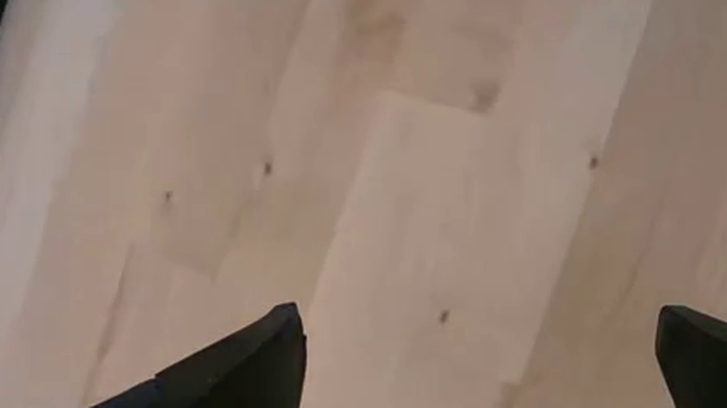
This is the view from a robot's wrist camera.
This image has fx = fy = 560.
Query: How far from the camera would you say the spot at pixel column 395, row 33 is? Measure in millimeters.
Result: About 246mm.
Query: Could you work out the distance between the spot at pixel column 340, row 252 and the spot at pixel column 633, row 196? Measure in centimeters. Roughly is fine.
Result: Looks like 12cm.
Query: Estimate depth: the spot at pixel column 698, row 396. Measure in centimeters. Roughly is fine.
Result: Approximately 9cm.
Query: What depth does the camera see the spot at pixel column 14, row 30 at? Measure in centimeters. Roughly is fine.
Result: I'd say 31cm.
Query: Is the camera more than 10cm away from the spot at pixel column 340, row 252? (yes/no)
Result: yes
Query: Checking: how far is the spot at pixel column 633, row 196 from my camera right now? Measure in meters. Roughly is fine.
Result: The camera is 0.21m from the spot at pixel column 633, row 196.
